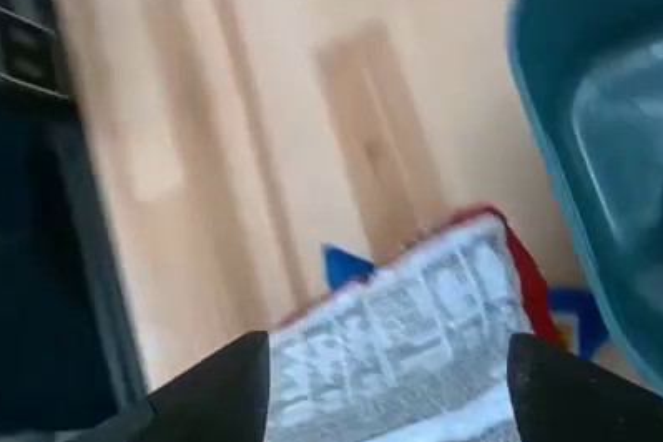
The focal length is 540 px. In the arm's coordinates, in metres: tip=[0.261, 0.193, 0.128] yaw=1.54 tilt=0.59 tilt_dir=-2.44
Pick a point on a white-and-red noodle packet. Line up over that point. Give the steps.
White-and-red noodle packet: pixel (394, 376)
Going straight down, the gripper lands at: (460, 333)
Offset right in the image ~ -0.023 m
Offset up in the image ~ -0.016 m
Image right, in the arm's axes = (cos(yaw), sin(yaw)) = (cos(1.54), sin(1.54)) = (0.031, 1.000)
Image up, in the arm's axes = (-sin(yaw), cos(yaw)) = (-1.000, 0.031)
Move = offset right * image right + offset up * image up = -0.023 * (0.031, 1.000) + (-0.016) * (-1.000, 0.031) = (0.015, -0.023) m
Goal = tip + move = (0.261, 0.193) + (0.015, -0.023) = (0.276, 0.170) m
Length of the move = sqrt(0.015**2 + (-0.023)**2) = 0.027 m
Lined up before moving (within 0.02 m)? 0.027 >= 0.02, so no
